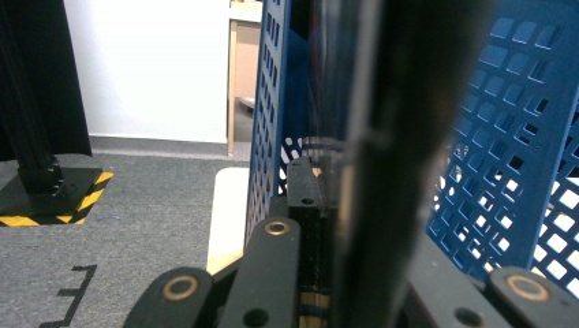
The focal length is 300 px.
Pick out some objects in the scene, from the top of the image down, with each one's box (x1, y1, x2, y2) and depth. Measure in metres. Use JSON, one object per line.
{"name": "blue plastic basket", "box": [427, 0, 579, 297], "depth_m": 0.201}
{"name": "black metal stand", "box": [0, 3, 102, 216], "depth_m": 1.134}

